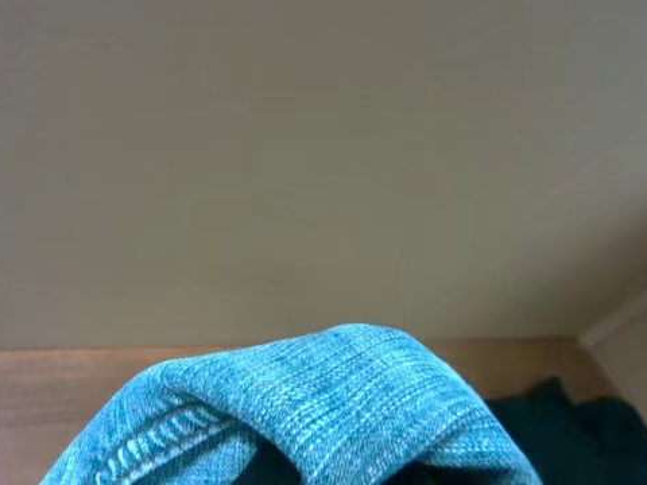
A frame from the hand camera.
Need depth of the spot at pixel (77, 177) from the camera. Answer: 38.1 cm
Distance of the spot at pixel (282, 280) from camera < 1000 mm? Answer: yes
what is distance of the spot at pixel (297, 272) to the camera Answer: 54.1 cm
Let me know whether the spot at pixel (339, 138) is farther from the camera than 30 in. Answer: no
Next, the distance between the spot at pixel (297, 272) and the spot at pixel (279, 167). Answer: 16.2 cm
